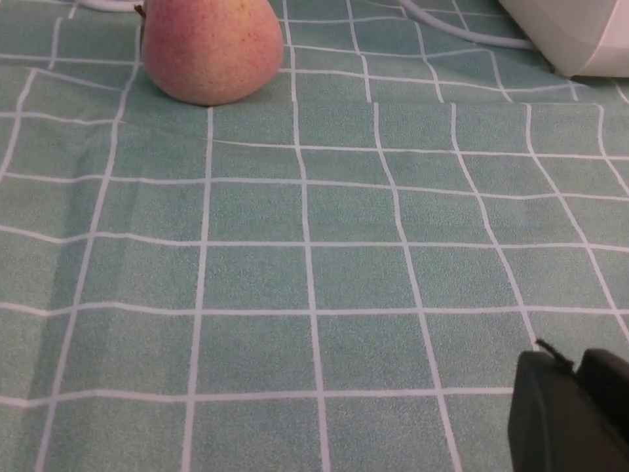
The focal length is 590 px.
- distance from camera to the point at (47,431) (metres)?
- about 0.196 m
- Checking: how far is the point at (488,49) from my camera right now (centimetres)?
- about 43.7 cm
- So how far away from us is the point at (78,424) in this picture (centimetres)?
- about 20.0 cm
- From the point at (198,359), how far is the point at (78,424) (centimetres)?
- about 4.5 cm
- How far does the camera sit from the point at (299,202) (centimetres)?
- about 29.4 cm
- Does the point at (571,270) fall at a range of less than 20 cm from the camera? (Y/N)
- N
